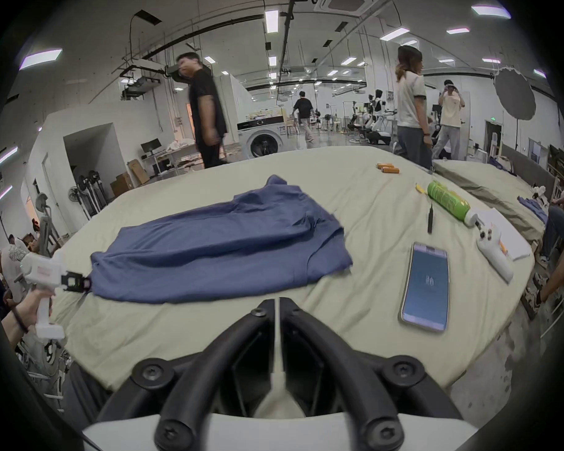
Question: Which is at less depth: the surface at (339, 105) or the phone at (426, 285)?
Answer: phone at (426, 285)

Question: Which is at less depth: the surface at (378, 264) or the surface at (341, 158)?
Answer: surface at (378, 264)

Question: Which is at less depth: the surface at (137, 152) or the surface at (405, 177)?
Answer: surface at (405, 177)

